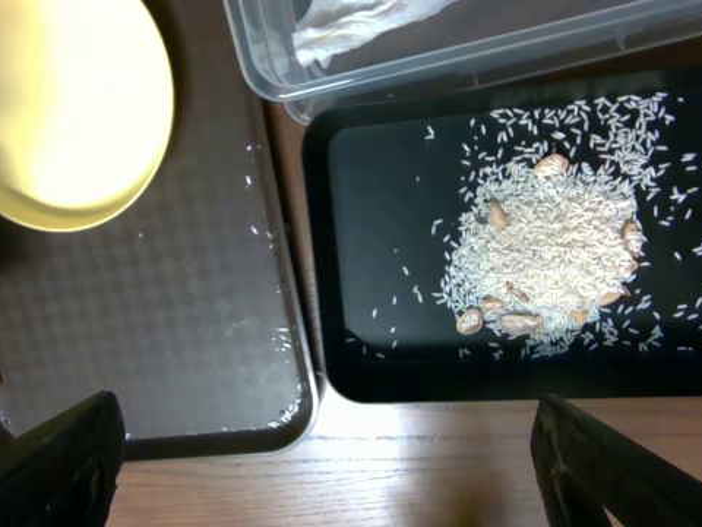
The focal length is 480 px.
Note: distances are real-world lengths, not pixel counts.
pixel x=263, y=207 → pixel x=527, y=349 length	206 millimetres
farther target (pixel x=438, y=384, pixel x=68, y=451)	pixel x=438, y=384
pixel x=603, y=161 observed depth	301 millimetres
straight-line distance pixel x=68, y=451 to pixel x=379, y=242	258 millimetres
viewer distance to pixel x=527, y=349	332 millimetres
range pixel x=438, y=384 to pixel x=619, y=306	128 millimetres
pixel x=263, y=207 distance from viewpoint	328 millimetres
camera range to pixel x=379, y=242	327 millimetres
